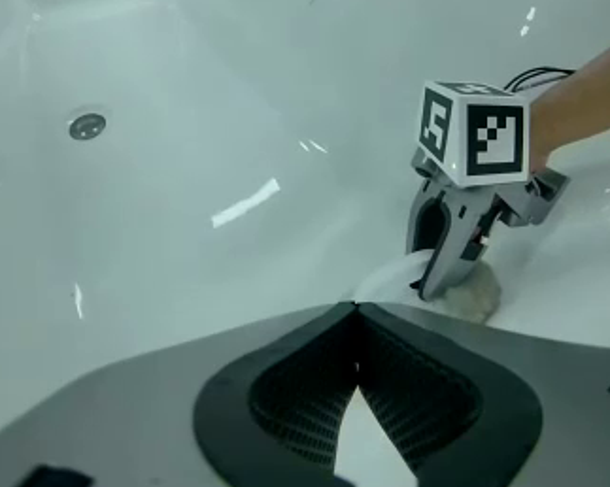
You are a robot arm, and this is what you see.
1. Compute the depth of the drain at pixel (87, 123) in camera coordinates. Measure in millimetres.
427 mm.
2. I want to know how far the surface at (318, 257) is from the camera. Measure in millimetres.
410 mm.
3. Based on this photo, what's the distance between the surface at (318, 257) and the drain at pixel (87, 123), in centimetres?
46.2 cm.
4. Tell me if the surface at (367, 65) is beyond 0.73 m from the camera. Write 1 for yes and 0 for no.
0
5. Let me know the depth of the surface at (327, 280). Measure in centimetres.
39.8 cm.
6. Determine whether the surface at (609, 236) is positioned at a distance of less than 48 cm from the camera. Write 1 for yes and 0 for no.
1
